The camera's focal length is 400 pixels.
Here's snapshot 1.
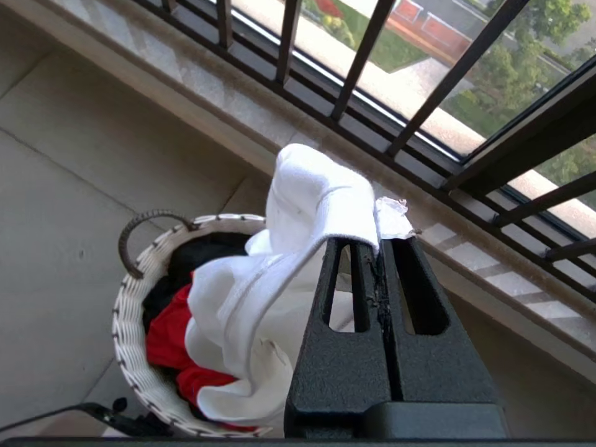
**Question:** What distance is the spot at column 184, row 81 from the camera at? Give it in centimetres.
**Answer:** 88.8 centimeters

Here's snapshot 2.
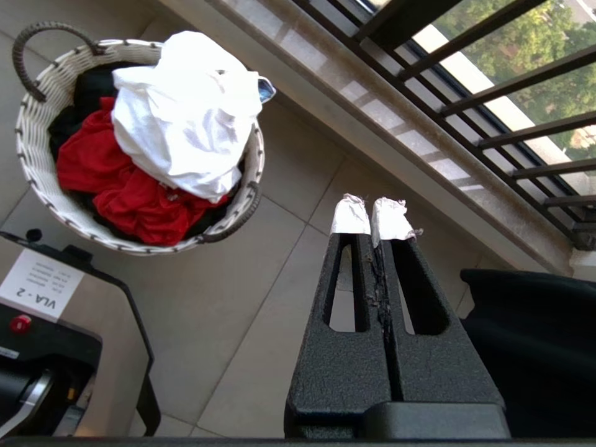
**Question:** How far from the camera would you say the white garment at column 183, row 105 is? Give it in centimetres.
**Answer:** 62.1 centimeters

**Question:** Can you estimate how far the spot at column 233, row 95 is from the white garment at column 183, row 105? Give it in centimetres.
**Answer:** 8.2 centimeters

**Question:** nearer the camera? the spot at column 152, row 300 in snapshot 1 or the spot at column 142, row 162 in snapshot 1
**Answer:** the spot at column 152, row 300 in snapshot 1

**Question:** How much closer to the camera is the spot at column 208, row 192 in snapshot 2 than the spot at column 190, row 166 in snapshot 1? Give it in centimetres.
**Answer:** 41.9 centimeters

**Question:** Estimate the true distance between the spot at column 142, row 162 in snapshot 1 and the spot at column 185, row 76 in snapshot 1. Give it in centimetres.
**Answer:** 30.9 centimeters

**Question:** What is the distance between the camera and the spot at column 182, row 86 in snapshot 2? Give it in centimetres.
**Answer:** 62.5 centimeters

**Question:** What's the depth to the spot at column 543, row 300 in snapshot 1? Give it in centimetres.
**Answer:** 83.8 centimeters

